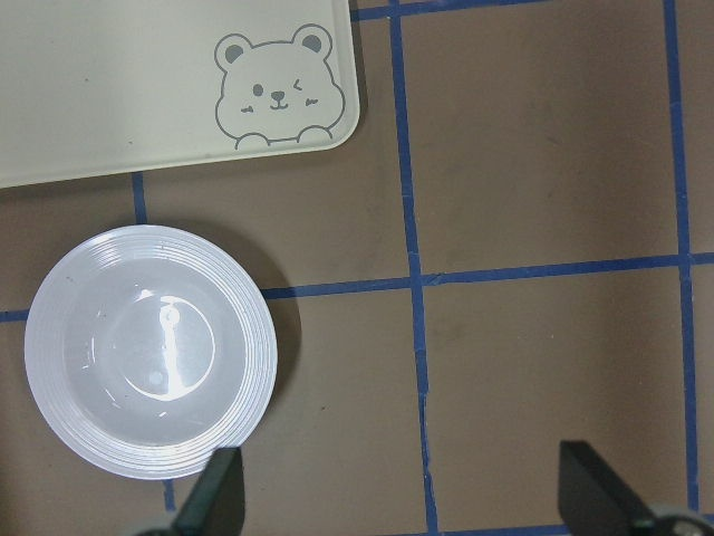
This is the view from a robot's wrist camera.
Input: how far ahead of the gripper tips is the white round plate at <152, 352> along its axis
Reply in plain English.
Output: Around 317 millimeters forward.
Input: Is the white round plate at <152, 352> left or right of the gripper, and by how much? Reply in plain English.
Output: For the white round plate at <152, 352>: 205 millimeters to the left.
